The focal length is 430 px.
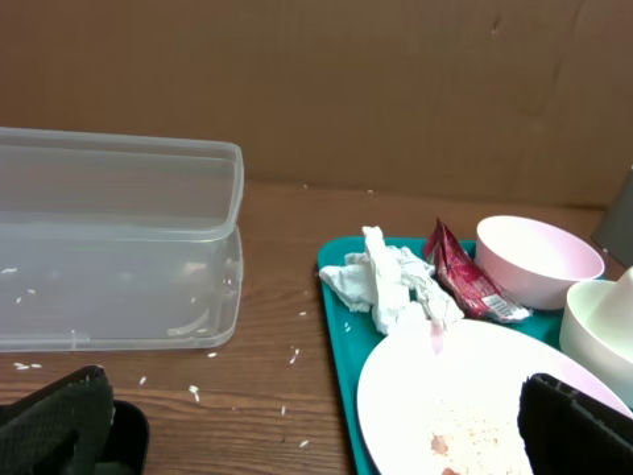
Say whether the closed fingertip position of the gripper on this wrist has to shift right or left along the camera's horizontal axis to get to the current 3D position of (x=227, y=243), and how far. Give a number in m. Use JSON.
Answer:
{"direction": "left", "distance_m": 0.058}

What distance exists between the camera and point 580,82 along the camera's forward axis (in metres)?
0.56

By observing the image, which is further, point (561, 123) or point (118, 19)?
point (561, 123)

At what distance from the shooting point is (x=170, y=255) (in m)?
0.27

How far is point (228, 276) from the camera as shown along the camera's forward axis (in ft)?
1.32

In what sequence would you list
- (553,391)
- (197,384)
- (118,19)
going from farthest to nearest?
(118,19)
(197,384)
(553,391)

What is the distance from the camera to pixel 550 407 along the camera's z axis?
8.4cm

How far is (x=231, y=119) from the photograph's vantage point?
1.859ft

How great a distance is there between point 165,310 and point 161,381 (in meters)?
0.05

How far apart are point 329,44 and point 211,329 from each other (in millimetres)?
377

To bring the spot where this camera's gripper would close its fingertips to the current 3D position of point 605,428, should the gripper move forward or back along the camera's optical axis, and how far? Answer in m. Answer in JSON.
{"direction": "back", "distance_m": 0.026}

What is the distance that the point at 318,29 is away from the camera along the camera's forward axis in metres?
0.52

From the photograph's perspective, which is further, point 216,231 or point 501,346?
point 501,346

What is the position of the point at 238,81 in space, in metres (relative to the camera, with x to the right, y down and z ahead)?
(-0.099, -0.198, 0.542)

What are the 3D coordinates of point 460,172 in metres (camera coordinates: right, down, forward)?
(0.209, -0.094, 0.618)

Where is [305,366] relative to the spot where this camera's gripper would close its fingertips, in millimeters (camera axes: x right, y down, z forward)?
(-8, 63, 228)

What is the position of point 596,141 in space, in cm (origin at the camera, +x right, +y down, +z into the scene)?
(39.9, -13.6, 60.3)

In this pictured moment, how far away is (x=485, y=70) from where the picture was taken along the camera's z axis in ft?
1.79

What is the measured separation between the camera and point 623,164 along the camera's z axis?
2.041 ft

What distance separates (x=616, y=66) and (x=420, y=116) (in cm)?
26.0

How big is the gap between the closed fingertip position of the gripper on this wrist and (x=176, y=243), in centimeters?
19.3

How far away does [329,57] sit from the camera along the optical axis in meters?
0.53

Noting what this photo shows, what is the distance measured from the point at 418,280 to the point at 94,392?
1.018 feet

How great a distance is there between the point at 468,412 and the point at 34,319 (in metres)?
0.31

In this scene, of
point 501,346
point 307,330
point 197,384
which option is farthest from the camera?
point 307,330

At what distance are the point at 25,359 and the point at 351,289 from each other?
0.810 feet

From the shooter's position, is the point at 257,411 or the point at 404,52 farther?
the point at 404,52
